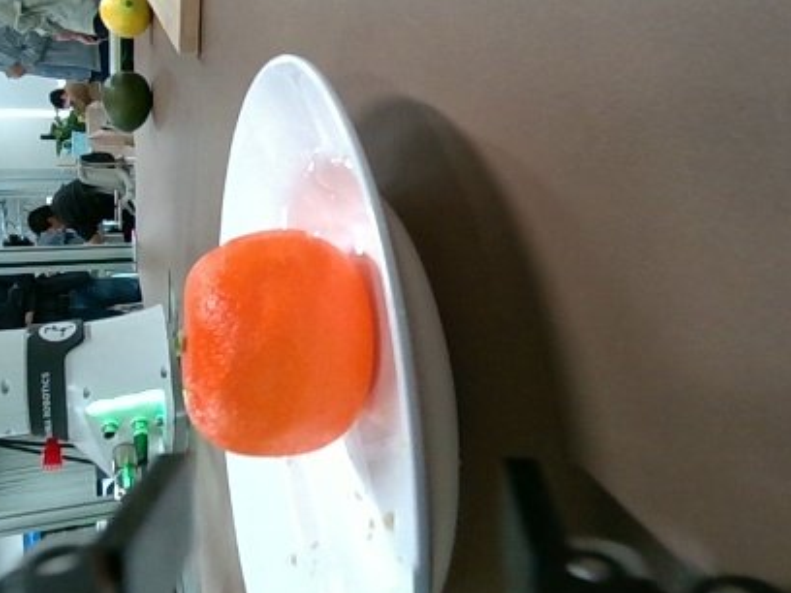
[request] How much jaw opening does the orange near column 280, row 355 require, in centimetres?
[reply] 5.6 centimetres.
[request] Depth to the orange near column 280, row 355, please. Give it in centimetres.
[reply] 21.5 centimetres.
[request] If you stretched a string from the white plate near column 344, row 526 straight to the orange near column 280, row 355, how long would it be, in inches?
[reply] 3.2 inches.
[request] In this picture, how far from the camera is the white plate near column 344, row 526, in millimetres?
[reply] 258 millimetres.
